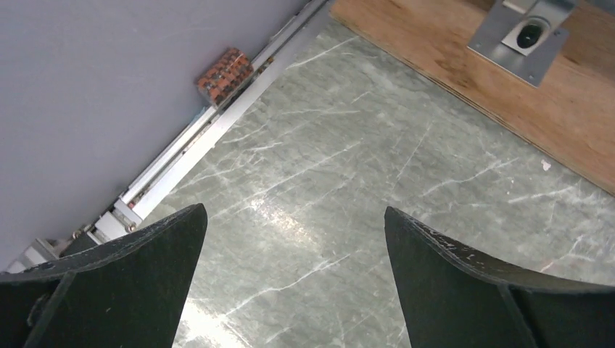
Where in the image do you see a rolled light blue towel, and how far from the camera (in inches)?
not visible
Give the pixel coordinates of a brown wooden board.
464,65
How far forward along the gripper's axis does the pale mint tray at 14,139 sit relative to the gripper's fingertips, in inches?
no pale mint tray in this image
